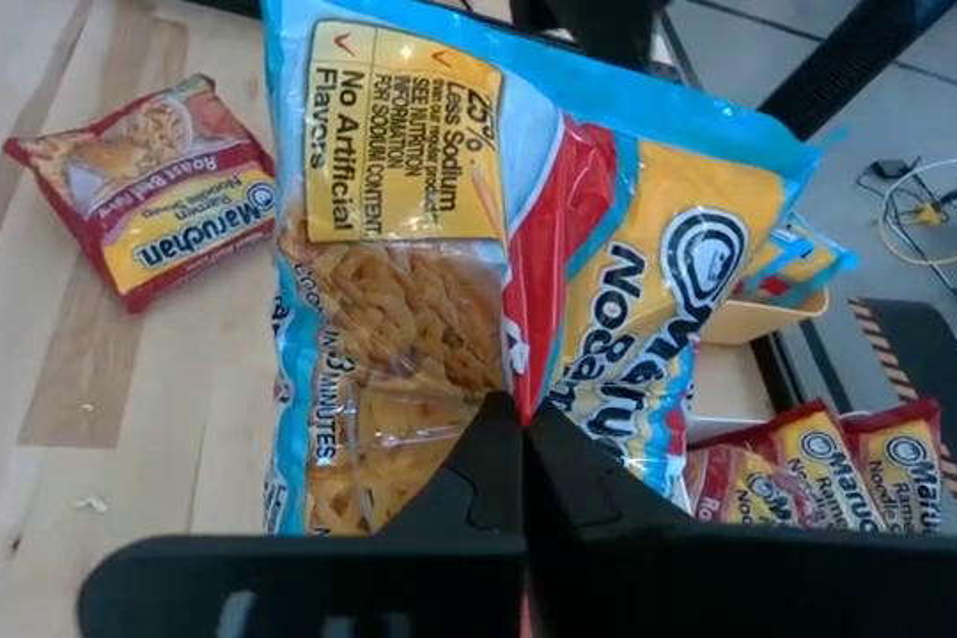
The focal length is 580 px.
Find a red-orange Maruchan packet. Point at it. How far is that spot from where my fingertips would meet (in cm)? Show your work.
Where the fingertips would meet: at (506, 420), depth ~ 10.9 cm
Red-orange Maruchan packet: at (155, 176), depth ~ 36.0 cm
Forward = object depth - fingertip depth = 36.0 - 10.9 = 25.1 cm
Right of the fingertips ~ -19.7 cm
Down from the fingertips ~ -11.1 cm
Total distance = sqrt(forward**2 + right**2 + down**2) = sqrt(25.1**2 + (-19.7)**2 + (-11.1)**2) = 33.8 cm
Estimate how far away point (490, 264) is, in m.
0.103
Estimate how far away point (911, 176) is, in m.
2.688
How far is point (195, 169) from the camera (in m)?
0.372
